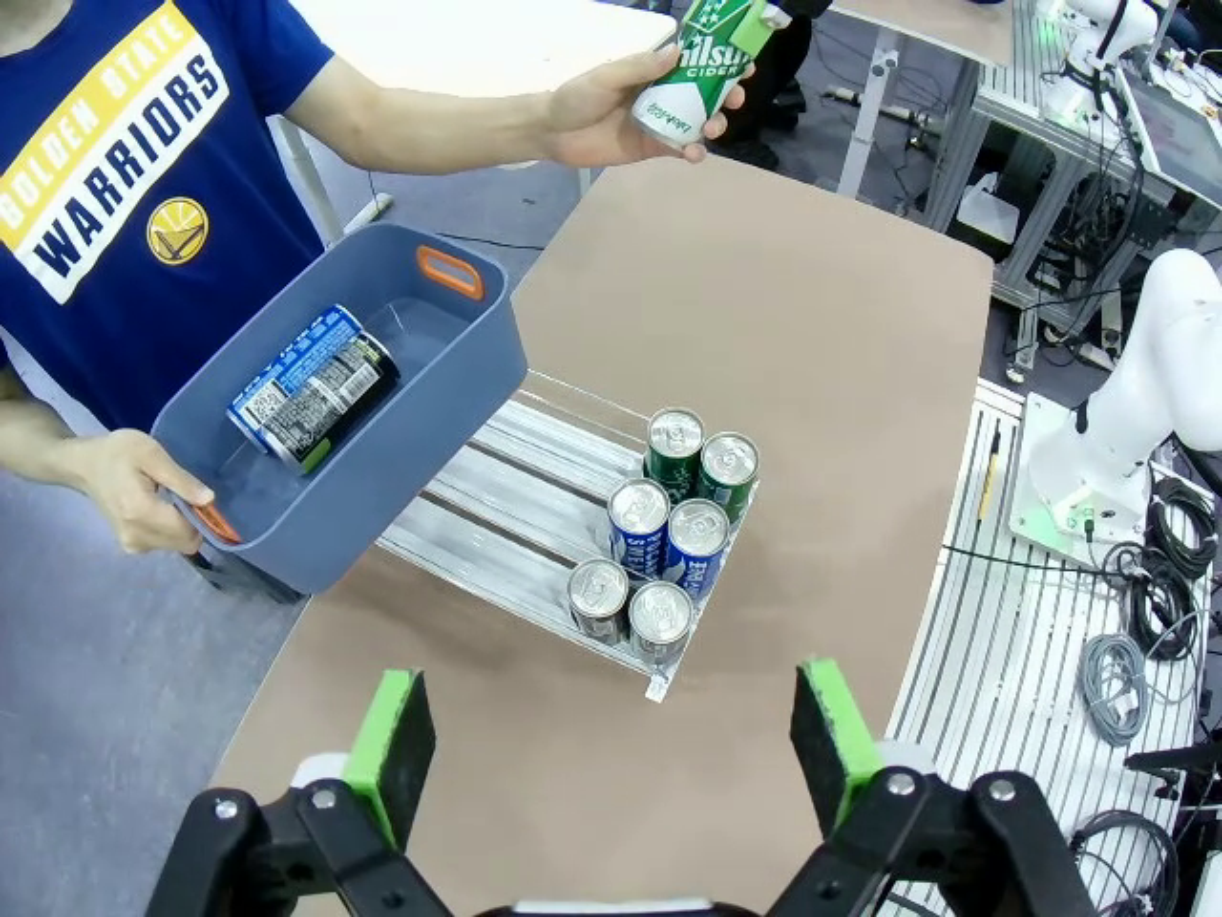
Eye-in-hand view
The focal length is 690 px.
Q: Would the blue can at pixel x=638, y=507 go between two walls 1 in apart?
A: no
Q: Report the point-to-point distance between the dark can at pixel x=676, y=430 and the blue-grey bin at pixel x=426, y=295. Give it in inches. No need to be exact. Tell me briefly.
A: approx 10 in
